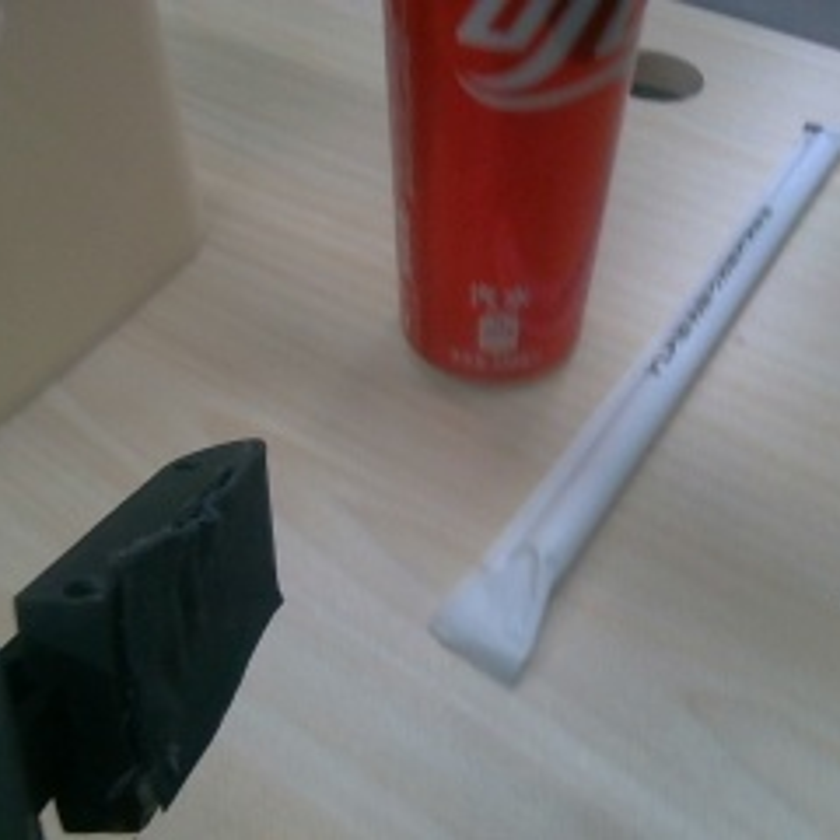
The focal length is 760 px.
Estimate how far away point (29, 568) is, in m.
0.182
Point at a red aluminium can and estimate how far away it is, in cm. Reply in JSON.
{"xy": [509, 68], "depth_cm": 15.1}
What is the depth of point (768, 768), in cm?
16.7
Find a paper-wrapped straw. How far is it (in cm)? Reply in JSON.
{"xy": [488, 621], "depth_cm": 18.2}
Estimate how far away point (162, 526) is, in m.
0.072
